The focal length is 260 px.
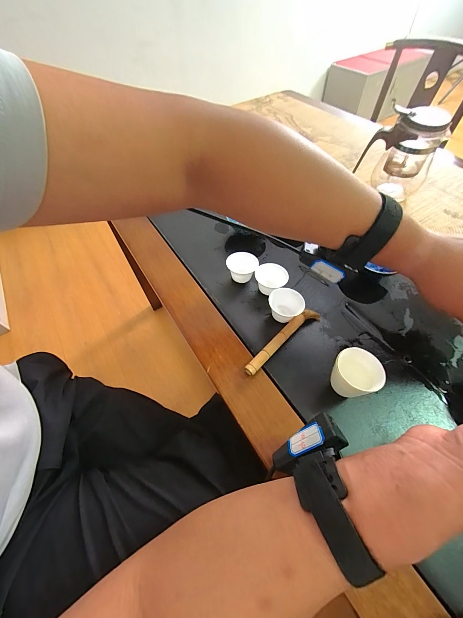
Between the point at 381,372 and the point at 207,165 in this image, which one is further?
the point at 381,372

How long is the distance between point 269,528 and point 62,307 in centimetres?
153.5

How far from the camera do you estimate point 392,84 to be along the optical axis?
1.10 metres

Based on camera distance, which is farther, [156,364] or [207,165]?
[156,364]

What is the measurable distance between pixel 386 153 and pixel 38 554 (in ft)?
2.58

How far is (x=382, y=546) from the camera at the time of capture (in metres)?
0.16

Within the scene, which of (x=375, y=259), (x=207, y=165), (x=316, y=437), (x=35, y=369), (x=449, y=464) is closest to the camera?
(x=449, y=464)

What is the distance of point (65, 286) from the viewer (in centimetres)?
142.0

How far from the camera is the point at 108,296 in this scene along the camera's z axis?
1389 millimetres

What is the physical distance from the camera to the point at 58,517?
0.31m

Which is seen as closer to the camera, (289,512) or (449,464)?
(449,464)

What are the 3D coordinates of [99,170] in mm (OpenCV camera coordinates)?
(-91, -95, 175)

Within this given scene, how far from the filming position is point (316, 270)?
31.7 centimetres

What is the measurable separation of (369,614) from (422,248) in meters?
0.33

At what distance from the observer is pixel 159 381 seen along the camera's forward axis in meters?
1.11

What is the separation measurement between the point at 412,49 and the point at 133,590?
5.513 ft

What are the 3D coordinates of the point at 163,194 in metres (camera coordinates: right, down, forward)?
(-0.058, -0.097, 0.217)

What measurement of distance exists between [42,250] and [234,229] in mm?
1439

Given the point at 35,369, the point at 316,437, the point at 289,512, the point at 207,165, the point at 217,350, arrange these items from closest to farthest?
the point at 289,512 → the point at 207,165 → the point at 316,437 → the point at 217,350 → the point at 35,369

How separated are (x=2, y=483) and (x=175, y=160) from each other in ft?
1.10

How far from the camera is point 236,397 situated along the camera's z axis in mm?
325

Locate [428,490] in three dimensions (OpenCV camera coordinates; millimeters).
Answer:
(124, 114, 160)

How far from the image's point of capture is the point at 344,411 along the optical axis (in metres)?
0.31
